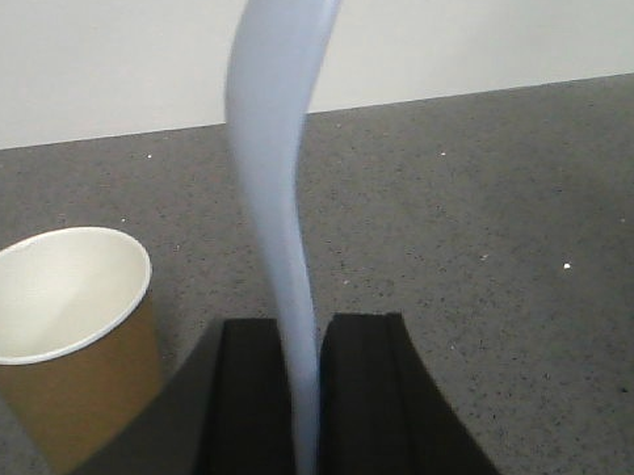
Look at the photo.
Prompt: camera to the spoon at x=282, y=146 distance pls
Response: 8.8 cm

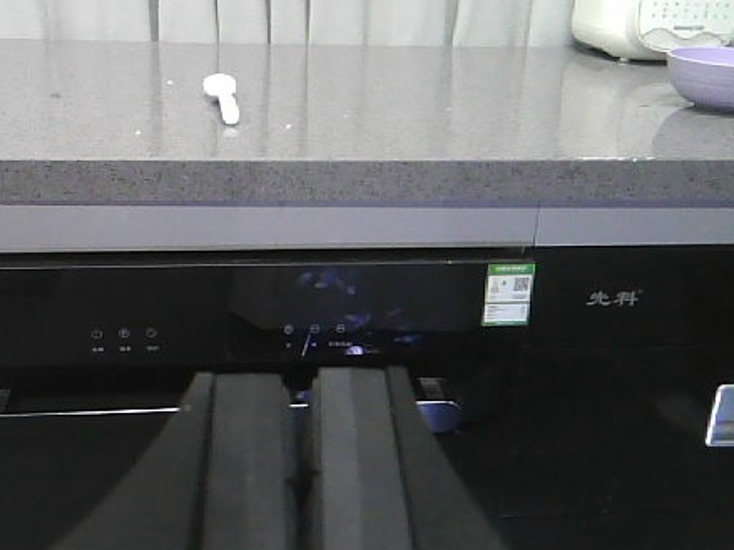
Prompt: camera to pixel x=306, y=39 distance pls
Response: 128.9 cm

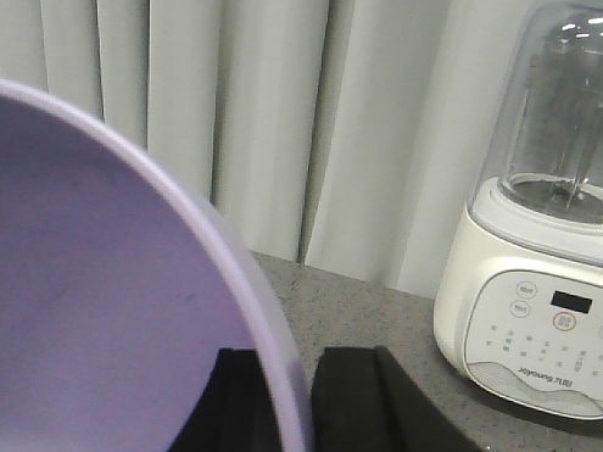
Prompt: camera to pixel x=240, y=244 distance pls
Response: 9.7 cm

